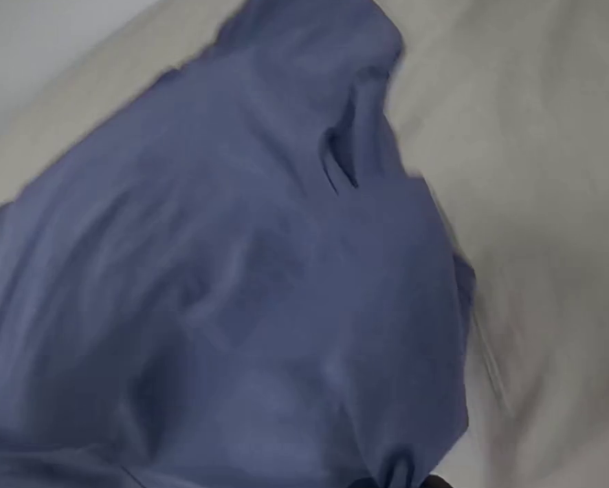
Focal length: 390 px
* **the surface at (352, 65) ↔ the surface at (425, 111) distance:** 86 millimeters
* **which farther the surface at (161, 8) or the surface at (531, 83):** The surface at (161, 8)
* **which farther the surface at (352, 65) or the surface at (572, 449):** The surface at (352, 65)
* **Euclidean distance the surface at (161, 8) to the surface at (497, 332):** 949 millimeters
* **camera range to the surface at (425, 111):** 246 millimeters
